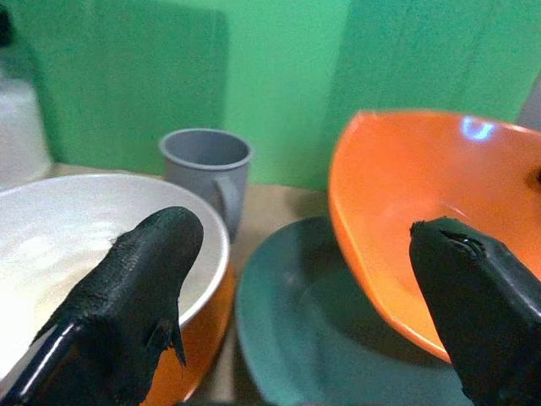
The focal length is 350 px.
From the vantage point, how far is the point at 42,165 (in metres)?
0.355

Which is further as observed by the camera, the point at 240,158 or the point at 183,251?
the point at 240,158

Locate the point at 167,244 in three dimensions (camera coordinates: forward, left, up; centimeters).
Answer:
(7.9, 2.4, -1.0)

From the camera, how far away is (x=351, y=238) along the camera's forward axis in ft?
0.675

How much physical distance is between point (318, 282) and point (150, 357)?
0.740ft

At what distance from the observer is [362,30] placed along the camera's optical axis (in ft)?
1.137

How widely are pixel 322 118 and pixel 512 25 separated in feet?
0.692

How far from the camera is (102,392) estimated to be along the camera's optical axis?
0.061 metres

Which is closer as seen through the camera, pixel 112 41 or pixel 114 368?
pixel 114 368

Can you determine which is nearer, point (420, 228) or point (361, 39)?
point (420, 228)

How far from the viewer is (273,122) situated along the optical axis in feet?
1.292

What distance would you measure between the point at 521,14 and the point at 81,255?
1.510 ft

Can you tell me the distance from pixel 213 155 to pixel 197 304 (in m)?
0.199

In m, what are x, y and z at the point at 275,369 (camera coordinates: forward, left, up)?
(0.200, -0.002, -0.097)

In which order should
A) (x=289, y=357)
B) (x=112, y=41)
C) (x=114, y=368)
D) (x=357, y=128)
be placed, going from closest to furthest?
(x=114, y=368)
(x=289, y=357)
(x=357, y=128)
(x=112, y=41)

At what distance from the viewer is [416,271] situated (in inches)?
3.72

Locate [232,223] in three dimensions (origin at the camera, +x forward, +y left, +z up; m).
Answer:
(0.311, 0.037, -0.018)

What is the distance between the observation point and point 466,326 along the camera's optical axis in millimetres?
73

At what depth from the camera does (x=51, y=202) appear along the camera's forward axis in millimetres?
244

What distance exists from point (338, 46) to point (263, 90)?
90mm

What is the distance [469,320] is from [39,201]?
0.874ft

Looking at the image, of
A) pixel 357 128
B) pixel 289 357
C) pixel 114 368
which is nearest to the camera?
pixel 114 368

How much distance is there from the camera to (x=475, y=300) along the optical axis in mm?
70
